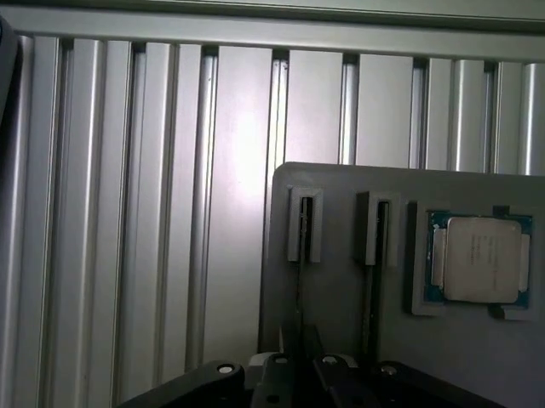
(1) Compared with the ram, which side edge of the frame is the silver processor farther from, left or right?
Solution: left
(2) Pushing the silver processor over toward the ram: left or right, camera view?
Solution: left
